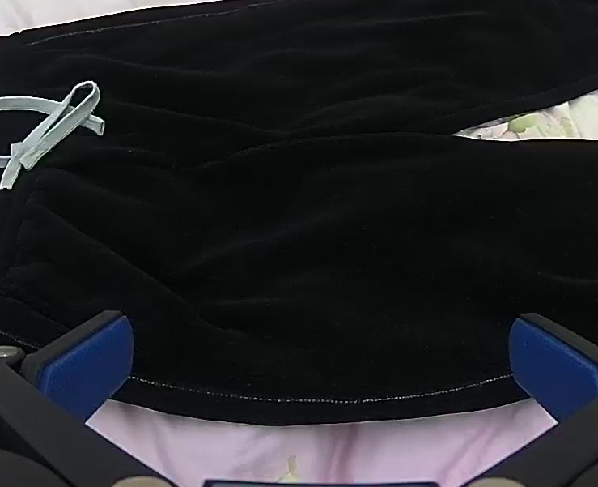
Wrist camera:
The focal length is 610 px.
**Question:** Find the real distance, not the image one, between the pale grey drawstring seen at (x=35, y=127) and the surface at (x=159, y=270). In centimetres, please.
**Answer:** roughly 19.5 cm

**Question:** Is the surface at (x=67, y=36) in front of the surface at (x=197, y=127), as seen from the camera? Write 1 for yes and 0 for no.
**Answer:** 0

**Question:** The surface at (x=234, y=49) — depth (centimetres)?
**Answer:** roughly 55.0 cm

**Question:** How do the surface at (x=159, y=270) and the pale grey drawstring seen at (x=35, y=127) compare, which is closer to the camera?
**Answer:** the surface at (x=159, y=270)

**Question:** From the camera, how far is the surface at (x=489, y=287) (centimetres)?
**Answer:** roughly 38.8 cm

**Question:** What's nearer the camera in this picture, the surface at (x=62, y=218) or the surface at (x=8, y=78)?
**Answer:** the surface at (x=62, y=218)

